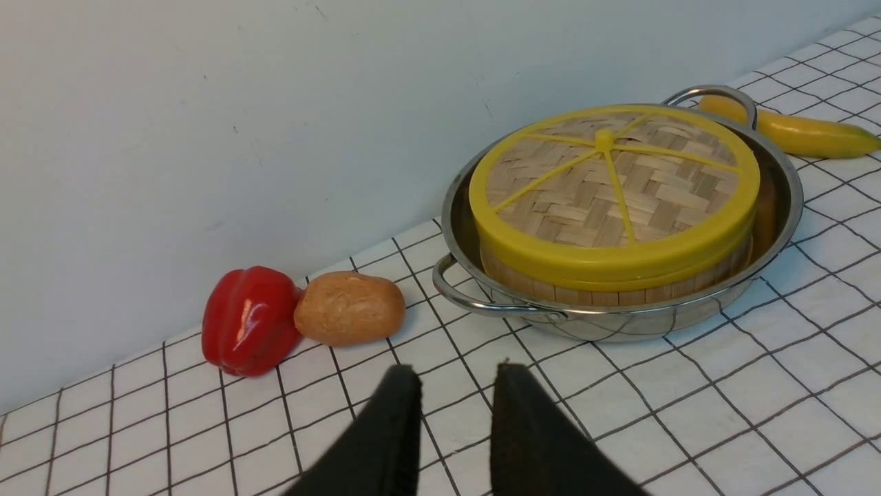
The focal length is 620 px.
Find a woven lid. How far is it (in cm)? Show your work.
Position in the image: (613, 193)
Opposite edges: (472, 208), (758, 181)
Apparent size = √((758 - 472)² + (208 - 181)²) = 287 px
Real size ≈ 21.4 cm
Distance = focal length · real size / apparent size = 620 · 21.4 / 287 = 46.2 cm
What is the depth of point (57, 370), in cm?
55.7
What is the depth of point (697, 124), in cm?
52.9
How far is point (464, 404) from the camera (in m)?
0.460
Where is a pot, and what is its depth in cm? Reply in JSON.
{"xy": [634, 322], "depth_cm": 42.8}
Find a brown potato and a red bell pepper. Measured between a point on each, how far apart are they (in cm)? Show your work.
Brown potato: pixel (349, 311), depth ≈ 49.2 cm
Red bell pepper: pixel (252, 336), depth ≈ 49.7 cm
Difference in the image plane ≈ 8.1 cm
Depth difference = 49.7 - 49.2 = 0.5 cm
Distance = √(difference in the image plane² + depth difference²) = √(8.1² + 0.5²) = 8.1 cm
